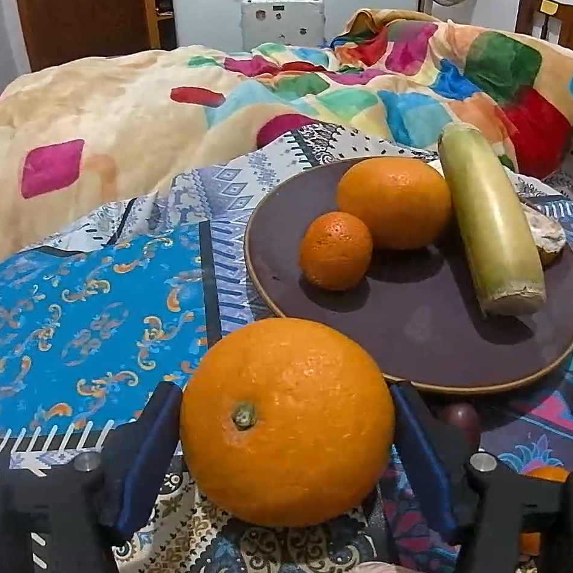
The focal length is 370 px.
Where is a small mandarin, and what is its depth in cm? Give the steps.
Position in the image: (335, 249)
Opposite edges: (320, 288), (350, 214)
Span in the image = √((350 − 320)² + (288 − 214)²) = 80 px
True span ≈ 3.6 cm
Depth = focal length × true span ÷ span in the image = 370 × 3.6 ÷ 80 = 16.6 cm
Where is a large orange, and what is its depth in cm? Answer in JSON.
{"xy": [285, 422], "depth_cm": 8.7}
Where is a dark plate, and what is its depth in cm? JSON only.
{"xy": [405, 319], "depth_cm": 16.9}
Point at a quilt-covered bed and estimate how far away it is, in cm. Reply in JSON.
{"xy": [224, 107], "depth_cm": 41.2}
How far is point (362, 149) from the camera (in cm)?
38.0
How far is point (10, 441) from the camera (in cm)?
13.1
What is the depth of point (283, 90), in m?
0.548
